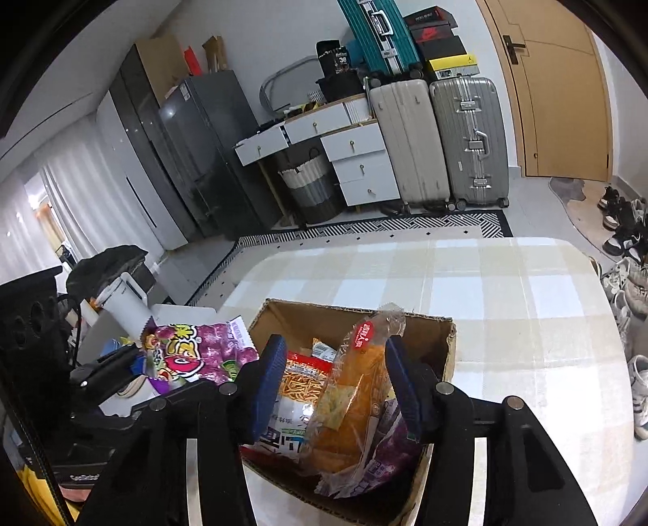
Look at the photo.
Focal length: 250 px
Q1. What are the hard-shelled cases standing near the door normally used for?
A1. They are normally used for carrying clothes and belongings when travelling.

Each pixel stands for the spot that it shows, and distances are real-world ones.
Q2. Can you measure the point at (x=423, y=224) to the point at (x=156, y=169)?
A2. around 2.73 meters

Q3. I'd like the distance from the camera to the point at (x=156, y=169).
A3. around 2.01 meters

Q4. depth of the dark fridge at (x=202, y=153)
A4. around 1.65 meters

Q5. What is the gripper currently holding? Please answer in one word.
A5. Nothing

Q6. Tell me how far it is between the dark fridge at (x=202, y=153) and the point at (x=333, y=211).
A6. around 1.22 meters

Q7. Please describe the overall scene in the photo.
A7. A gripper with two blue-tipped fingers is positioned over a table covered with a pale checked cloth, where packaged food sits in and beside a carton. In the background are a white desk with drawers, several suitcases, a wooden door and a tall dark appliance. Shoes are lined up on the floor along the right side.

